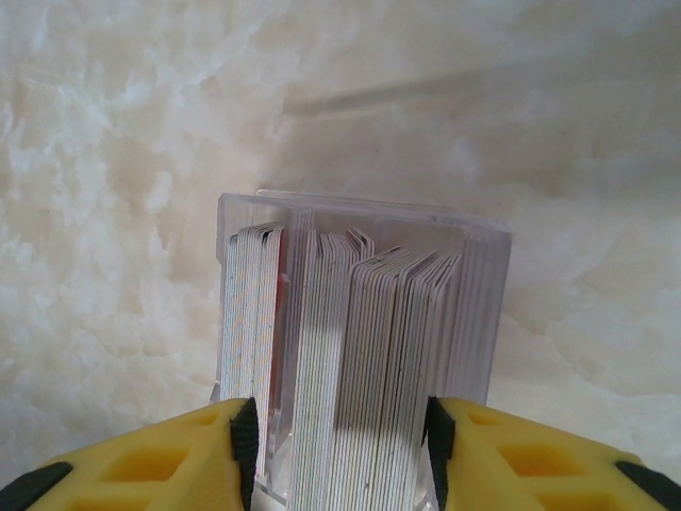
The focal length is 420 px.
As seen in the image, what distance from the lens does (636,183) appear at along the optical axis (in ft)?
0.445

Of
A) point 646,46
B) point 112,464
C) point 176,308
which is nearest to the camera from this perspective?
point 112,464

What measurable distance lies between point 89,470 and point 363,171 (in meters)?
0.140

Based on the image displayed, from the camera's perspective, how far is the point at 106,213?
243 millimetres

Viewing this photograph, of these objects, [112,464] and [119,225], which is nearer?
[112,464]

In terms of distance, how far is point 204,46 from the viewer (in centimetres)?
20.3

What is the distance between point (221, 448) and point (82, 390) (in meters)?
0.250

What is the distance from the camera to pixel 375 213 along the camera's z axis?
17.2 centimetres

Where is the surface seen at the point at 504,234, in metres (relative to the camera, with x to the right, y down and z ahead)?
(0.060, -0.009, 0.153)

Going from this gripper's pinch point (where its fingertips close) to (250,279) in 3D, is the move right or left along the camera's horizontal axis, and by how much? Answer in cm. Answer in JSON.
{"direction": "left", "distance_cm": 2.9}

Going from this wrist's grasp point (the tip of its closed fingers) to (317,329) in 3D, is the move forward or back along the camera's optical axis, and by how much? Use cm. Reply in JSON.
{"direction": "forward", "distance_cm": 2.4}

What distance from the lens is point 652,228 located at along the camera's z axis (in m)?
0.135

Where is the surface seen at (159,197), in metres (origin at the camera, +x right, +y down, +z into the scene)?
(-0.098, -0.034, 0.225)

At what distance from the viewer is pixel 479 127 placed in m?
0.154

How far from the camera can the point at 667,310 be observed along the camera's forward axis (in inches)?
5.33

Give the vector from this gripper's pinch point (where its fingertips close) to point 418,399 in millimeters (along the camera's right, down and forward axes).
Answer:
(19, 1, 14)

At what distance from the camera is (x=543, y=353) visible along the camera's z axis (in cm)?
15.2

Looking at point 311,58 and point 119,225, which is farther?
point 119,225

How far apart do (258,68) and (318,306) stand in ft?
0.422

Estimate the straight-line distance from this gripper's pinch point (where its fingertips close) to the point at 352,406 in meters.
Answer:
0.019

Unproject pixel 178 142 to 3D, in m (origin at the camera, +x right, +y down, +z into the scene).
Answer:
(-0.084, -0.061, 0.215)

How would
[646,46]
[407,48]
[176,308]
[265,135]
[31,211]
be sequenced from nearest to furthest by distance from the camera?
[646,46], [407,48], [265,135], [176,308], [31,211]

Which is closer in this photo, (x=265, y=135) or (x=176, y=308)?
(x=265, y=135)

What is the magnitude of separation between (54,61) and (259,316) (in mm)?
234

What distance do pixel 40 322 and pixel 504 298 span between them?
29.4 cm

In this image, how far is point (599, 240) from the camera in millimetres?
142

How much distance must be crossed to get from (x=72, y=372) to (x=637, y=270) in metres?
0.313
